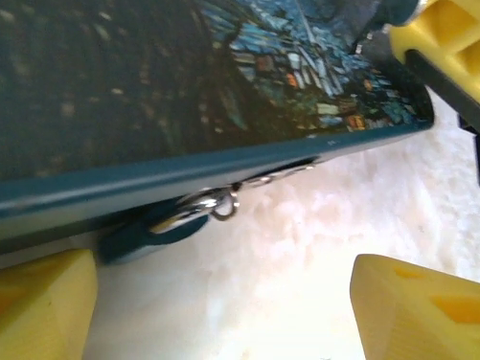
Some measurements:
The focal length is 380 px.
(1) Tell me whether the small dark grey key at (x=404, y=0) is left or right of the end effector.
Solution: Right.
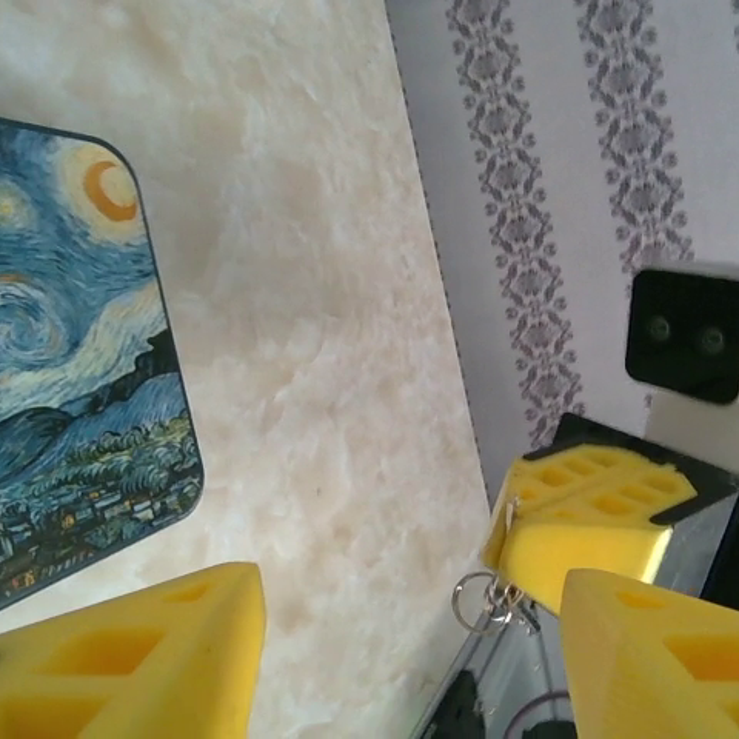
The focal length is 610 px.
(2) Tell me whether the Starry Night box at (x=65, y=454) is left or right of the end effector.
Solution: Left.
